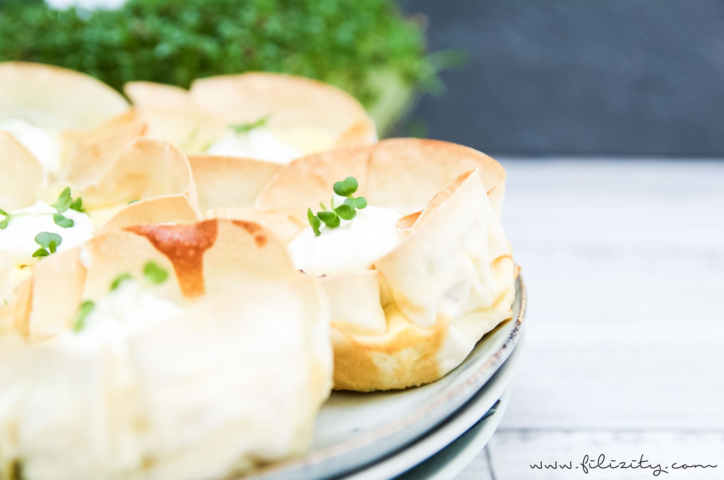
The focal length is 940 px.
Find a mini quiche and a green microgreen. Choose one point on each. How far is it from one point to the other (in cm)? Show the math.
Mini quiche: at (397, 254), depth ≈ 25.6 cm
Green microgreen: at (338, 209), depth ≈ 27.8 cm
Gap across the image ≈ 2.1 cm
Depth gap = 27.8 − 25.6 = 2.2 cm
Straight-line distance = √(gap across the image² + depth gap²) = √(2.1² + 2.2²) = 3.0 cm
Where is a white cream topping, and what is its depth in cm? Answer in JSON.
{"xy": [347, 243], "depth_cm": 27.2}
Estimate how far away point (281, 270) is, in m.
0.242
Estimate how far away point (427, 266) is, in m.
0.258
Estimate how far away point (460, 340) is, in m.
0.260
